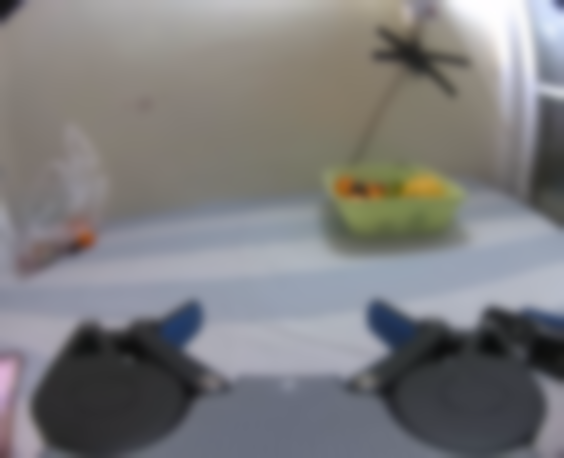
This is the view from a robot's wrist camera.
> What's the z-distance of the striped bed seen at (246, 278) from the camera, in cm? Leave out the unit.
25.7
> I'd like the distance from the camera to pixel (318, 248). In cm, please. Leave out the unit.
29.1
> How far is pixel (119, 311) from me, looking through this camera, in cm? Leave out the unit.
22.5
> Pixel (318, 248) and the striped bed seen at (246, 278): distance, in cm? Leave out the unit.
8.7
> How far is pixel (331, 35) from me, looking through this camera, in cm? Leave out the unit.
33.2
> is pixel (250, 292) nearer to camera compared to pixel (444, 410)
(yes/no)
no
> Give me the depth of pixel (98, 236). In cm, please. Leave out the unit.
41.2
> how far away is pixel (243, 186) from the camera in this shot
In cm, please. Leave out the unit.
46.3
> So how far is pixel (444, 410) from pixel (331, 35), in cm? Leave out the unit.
48.2
